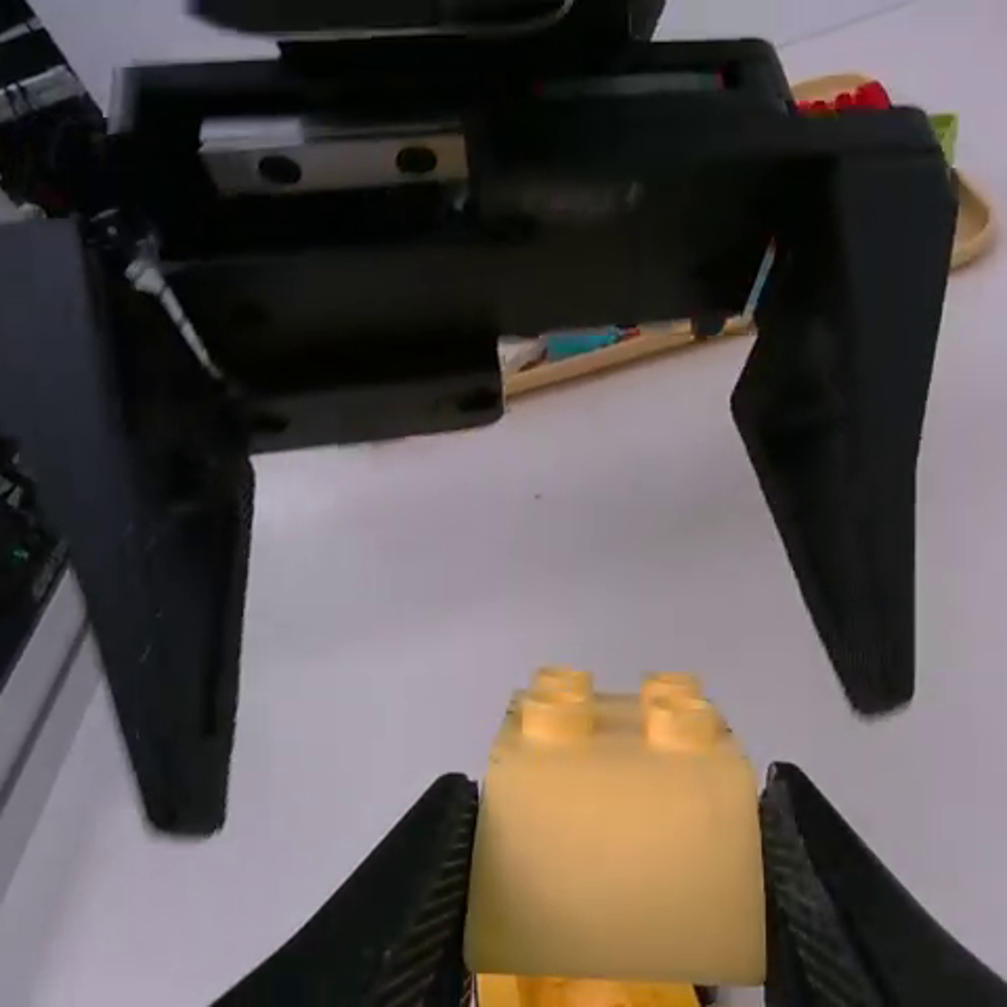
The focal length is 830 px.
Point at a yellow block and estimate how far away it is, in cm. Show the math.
Position in the image: (617, 829)
Edge pixels: (478, 818), (757, 834)
Span in the image = √((757 - 478)² + (834 - 818)²) = 279 px
Real span ≈ 3.0 cm
Depth = focal length × real span / span in the image = 830 × 3.0 / 279 = 8.9 cm
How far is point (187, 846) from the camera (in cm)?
30.3
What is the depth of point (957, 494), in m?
0.312
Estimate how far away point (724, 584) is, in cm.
31.4
